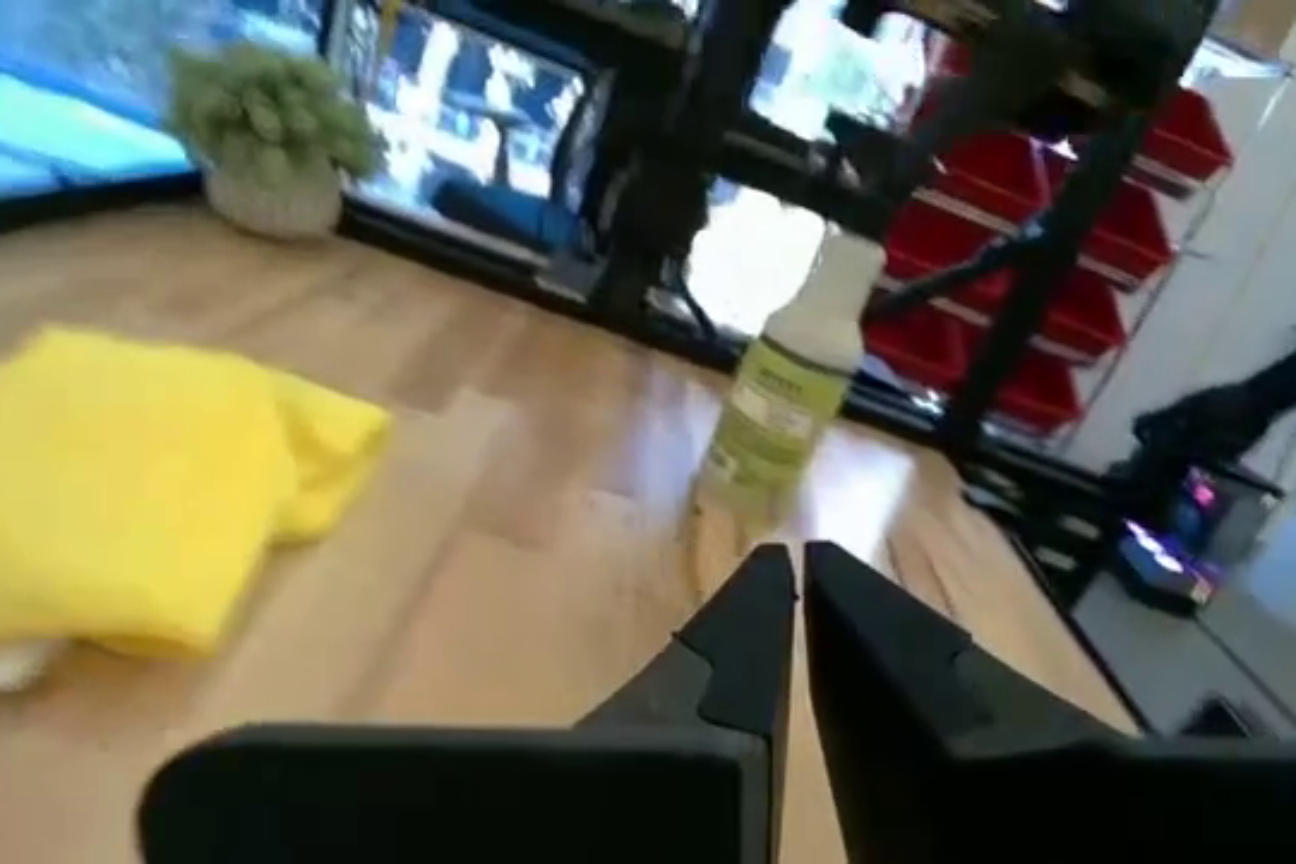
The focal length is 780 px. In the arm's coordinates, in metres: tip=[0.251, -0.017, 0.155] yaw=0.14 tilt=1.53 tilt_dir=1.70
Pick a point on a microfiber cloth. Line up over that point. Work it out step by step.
Microfiber cloth: at (140, 459)
Going straight down, the gripper lands: below the picture
Gap right in the picture ≈ -0.185 m
Gap up in the picture ≈ 0.157 m
Picture right, in the arm's axes = (cos(yaw), sin(yaw)) = (cos(0.14), sin(0.14)) = (0.990, 0.140)
Picture up, in the arm's axes = (-sin(yaw), cos(yaw)) = (-0.140, 0.990)
Move = gap right × picture right + gap up × picture up = -0.185 × (0.990, 0.140) + 0.157 × (-0.140, 0.990) = (-0.205, 0.130) m
Goal = tip + move = (0.251, -0.017) + (-0.205, 0.130) = (0.046, 0.113) m
Distance to move = √((-0.205)² + 0.130²) = 0.243 m
Lined up to begin with (within 0.02 m)? 0.243 ≥ 0.02, so no
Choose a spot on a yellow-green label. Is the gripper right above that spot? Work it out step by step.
Yellow-green label: at (786, 394)
Going straight down, the gripper lands: below the picture
Gap right in the picture ≈ 0.063 m
Gap up in the picture ≈ 0.354 m
Picture right, in the arm's axes = (cos(yaw), sin(yaw)) = (cos(0.14), sin(0.14)) = (0.990, 0.140)
Picture up, in the arm's axes = (-sin(yaw), cos(yaw)) = (-0.140, 0.990)
Move = gap right × picture right + gap up × picture up = 0.063 × (0.990, 0.140) + 0.354 × (-0.140, 0.990) = (0.013, 0.359) m
Goal = tip + move = (0.251, -0.017) + (0.013, 0.359) = (0.264, 0.342) m
Distance to move = √(0.013² + 0.359²) = 0.359 m
Lined up (within 0.02 m)? 0.359 ≥ 0.02, so no
